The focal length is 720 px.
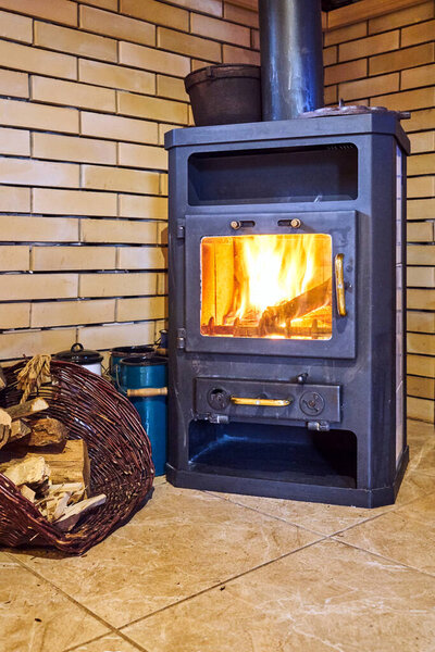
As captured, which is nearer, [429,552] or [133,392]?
[429,552]

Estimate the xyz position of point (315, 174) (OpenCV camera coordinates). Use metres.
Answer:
(0.33, -0.51, 2.40)

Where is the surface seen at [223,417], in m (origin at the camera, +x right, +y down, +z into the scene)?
(0.02, 0.30, 2.33)

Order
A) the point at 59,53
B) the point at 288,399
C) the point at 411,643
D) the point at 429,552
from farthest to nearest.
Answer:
the point at 59,53 > the point at 288,399 > the point at 429,552 > the point at 411,643

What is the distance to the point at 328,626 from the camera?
151 centimetres

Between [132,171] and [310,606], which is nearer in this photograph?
[310,606]

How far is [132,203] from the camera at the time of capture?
291 centimetres

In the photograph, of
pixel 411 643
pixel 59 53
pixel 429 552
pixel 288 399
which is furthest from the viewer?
pixel 59 53

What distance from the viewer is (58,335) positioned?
8.86 feet

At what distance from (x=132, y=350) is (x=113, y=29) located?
1.26m

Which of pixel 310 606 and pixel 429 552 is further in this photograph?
pixel 429 552

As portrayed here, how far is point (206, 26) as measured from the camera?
10.2 feet

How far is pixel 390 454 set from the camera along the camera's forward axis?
2258mm

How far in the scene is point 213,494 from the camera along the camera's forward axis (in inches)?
92.8

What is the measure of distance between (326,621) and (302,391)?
2.70 feet

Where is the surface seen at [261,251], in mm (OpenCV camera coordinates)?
(140, -237, 2283)

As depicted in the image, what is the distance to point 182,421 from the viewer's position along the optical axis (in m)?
2.41

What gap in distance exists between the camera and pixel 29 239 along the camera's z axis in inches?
103

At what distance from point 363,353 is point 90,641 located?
1164 mm

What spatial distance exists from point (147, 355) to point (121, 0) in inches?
55.5

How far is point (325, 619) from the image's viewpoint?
1.53 m

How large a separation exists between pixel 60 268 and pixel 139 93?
80cm

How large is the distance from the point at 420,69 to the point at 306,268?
4.61 feet
